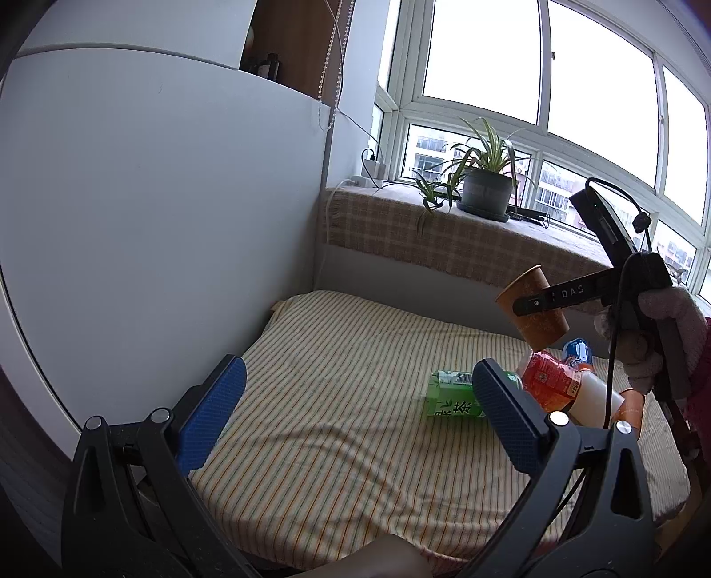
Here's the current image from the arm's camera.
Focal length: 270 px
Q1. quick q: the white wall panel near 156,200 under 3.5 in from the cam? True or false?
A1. false

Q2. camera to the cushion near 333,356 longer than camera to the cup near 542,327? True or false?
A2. true

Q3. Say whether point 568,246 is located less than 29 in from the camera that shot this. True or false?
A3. true

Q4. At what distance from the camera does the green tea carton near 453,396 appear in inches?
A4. 10.9 in or so.

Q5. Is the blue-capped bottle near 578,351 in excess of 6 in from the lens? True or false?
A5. true

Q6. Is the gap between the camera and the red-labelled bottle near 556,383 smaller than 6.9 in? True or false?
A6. false

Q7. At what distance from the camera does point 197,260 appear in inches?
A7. Close to 12.2 in.

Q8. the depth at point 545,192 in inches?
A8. Looks like 41.6 in.

